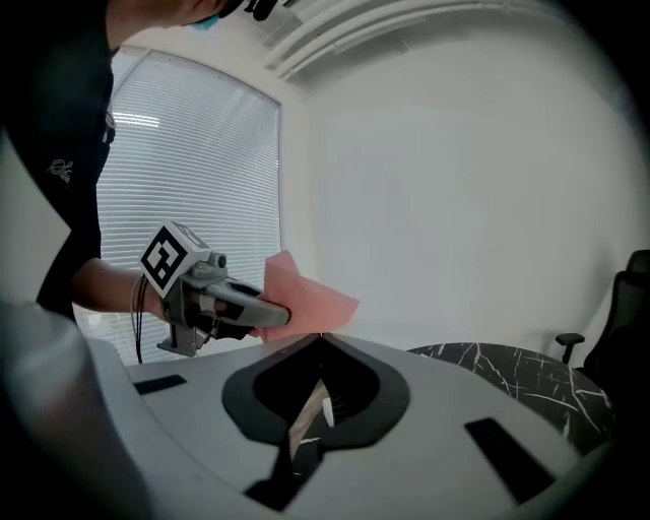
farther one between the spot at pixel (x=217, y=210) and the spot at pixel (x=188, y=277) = spot at pixel (x=217, y=210)
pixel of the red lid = Not in the image
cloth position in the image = (x=311, y=302)
